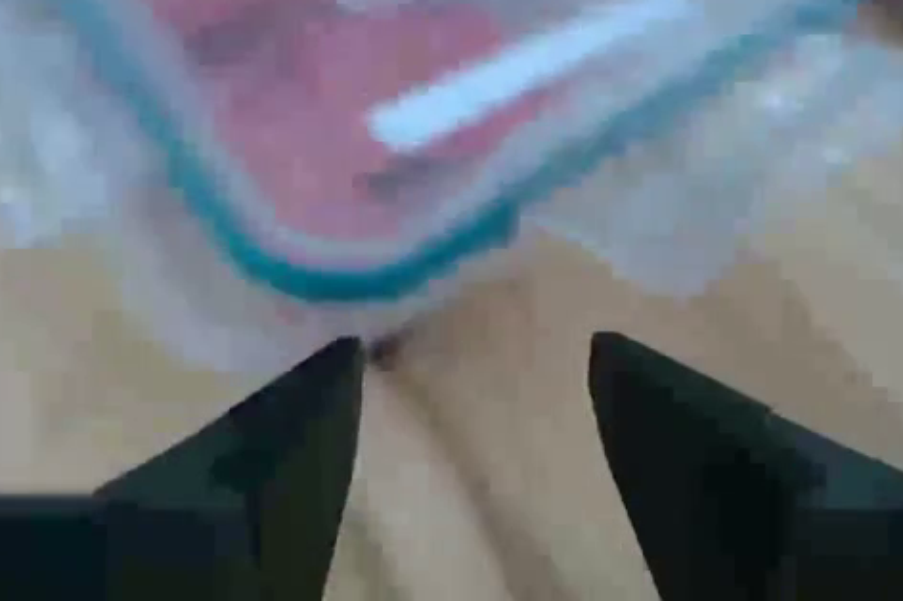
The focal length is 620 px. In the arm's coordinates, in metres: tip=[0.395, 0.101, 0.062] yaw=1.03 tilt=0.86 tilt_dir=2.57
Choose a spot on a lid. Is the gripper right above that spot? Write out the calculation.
Lid: pixel (375, 67)
Where the gripper would land: (460, 443)
Error right in the image: about -0.029 m
Error up in the image: about 0.138 m
Image right, in the arm's axes = (cos(yaw), sin(yaw)) = (cos(1.03), sin(1.03)) = (0.515, 0.857)
Image up, in the arm's axes = (-sin(yaw), cos(yaw)) = (-0.857, 0.515)
Move = error right * image right + error up * image up = -0.029 * (0.515, 0.857) + 0.138 * (-0.857, 0.515) = (-0.133, 0.046) m
New position = tip + move = (0.395, 0.101) + (-0.133, 0.046) = (0.262, 0.147) m
Distance to move = sqrt((-0.133)^2 + 0.046^2) = 0.141 m
Lined up (within 0.02 m)? 0.141 >= 0.02, so no
